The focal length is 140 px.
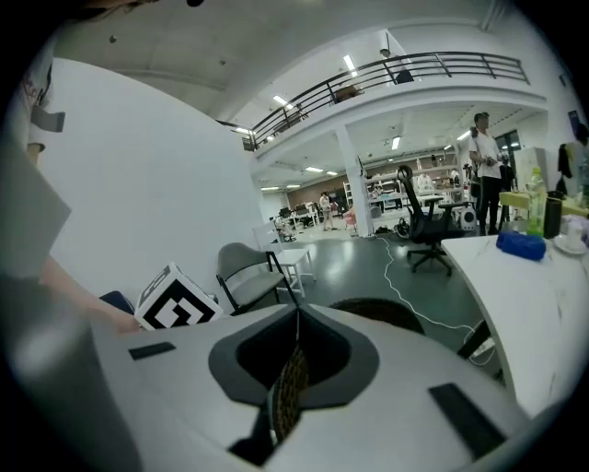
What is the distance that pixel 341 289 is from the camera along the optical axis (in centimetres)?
138.4

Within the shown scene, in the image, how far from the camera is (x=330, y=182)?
567.3 cm

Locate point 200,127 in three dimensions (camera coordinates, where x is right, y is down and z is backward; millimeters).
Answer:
(-1003, -1119, -1041)

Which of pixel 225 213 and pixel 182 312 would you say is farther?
pixel 225 213

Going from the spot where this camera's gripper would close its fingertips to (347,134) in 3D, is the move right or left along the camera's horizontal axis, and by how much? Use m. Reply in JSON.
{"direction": "right", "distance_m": 0.966}

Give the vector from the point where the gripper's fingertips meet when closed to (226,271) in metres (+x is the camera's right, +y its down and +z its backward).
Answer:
(-0.580, 0.240, -0.960)

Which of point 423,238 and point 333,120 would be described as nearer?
point 423,238

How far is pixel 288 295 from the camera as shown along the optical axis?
1505mm

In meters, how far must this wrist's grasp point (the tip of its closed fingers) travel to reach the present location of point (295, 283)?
1.67

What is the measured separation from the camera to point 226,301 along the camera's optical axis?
3.648ft

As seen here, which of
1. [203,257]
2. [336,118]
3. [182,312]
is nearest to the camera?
[182,312]

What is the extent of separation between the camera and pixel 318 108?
2.56 meters

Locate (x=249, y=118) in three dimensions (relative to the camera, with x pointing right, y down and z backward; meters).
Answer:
(-2.066, -5.115, -4.805)

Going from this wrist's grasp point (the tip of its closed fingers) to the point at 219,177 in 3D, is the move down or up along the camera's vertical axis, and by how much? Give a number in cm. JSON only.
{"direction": "up", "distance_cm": 64.8}

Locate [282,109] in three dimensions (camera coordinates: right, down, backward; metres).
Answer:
(-0.396, -3.270, -2.838)

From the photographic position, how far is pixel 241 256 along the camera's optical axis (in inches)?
47.31

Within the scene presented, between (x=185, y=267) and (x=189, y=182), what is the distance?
0.71 m

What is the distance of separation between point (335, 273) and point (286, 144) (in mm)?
2989

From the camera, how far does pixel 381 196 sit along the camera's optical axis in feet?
8.24

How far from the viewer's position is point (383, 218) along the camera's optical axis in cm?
256.4

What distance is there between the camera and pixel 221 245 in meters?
1.18

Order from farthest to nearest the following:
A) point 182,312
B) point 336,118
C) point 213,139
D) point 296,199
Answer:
point 296,199 → point 336,118 → point 213,139 → point 182,312

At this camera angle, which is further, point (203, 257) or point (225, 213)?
point (225, 213)

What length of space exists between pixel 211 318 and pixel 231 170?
1.63 m

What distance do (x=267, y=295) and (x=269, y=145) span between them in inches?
132.06

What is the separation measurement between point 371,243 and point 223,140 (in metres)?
2.69

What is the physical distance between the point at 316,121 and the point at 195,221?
2849 mm
